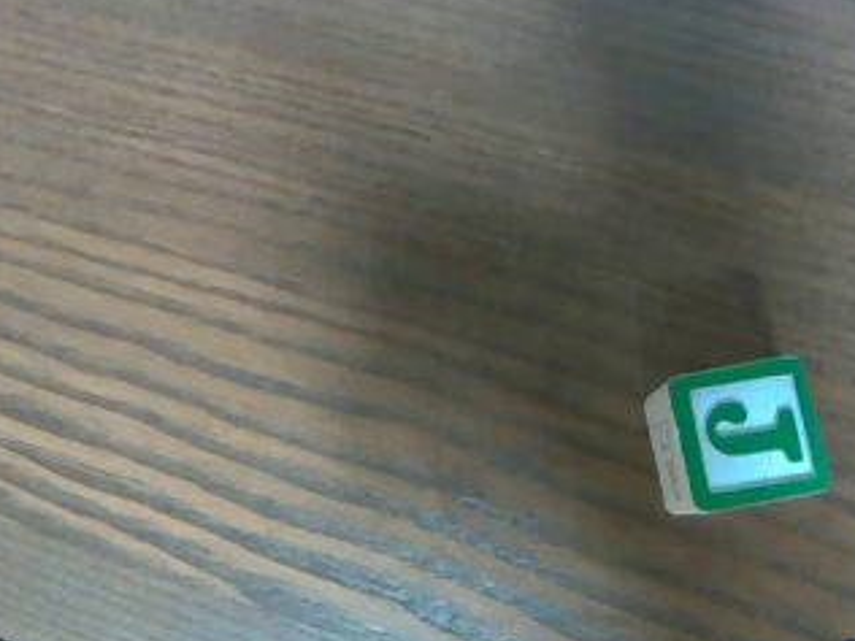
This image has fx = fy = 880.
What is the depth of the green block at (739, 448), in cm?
18.5
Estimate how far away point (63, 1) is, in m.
0.252
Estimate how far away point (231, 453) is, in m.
0.228
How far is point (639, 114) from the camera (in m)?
0.233
